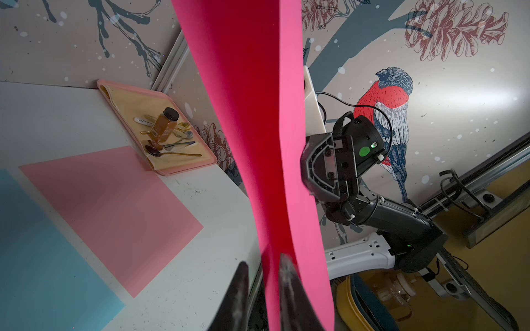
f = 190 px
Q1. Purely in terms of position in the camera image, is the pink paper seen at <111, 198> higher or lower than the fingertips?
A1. higher

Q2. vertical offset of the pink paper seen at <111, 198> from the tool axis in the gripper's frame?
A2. down 0.156 m

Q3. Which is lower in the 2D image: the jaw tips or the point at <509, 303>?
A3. the point at <509, 303>

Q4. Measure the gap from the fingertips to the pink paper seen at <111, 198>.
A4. 0.444 m

